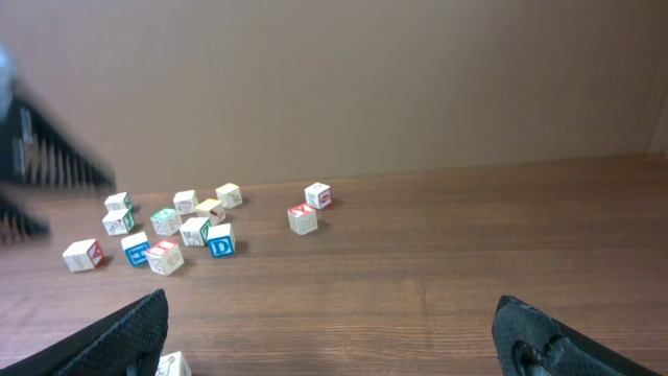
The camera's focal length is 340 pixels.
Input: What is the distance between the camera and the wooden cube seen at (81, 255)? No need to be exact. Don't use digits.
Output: Four hundred forty millimetres.
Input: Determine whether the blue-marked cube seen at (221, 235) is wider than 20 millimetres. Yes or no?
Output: Yes.
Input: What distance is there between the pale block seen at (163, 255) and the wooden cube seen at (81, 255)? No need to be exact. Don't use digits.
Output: One hundred twenty-four millimetres.
